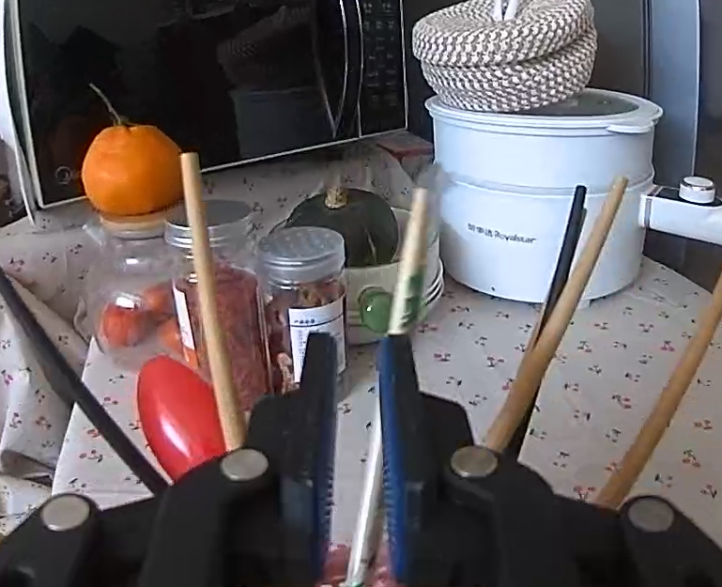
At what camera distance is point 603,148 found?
1.421 feet

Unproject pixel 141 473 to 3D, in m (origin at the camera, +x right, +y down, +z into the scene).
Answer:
(-0.059, 0.051, 0.145)

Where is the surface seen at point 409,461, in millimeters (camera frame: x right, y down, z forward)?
(7, 25, 82)

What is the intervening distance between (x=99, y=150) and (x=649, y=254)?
64.0cm

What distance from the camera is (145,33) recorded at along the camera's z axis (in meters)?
0.470

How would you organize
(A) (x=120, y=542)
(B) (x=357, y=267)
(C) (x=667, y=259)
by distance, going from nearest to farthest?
(A) (x=120, y=542) → (B) (x=357, y=267) → (C) (x=667, y=259)

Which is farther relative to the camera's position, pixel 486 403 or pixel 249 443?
pixel 486 403

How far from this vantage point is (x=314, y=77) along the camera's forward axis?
608 mm

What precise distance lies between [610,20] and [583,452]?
20.61 inches

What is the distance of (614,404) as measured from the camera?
0.387 meters

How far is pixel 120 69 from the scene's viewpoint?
468 millimetres

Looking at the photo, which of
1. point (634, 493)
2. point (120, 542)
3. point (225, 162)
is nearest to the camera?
point (120, 542)

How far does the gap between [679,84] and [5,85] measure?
2.334ft

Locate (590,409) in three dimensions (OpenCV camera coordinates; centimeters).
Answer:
(16.2, 8.7, 38.6)

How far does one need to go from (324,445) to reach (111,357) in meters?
0.431

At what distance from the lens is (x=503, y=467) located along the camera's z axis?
0.081 meters

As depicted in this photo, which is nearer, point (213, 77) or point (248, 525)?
point (248, 525)

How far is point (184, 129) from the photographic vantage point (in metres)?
0.536

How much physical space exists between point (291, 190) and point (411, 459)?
0.611 meters

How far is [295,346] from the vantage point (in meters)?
0.384

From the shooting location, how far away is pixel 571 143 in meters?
0.431

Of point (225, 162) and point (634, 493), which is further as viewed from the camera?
point (225, 162)

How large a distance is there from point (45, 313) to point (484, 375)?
406 mm
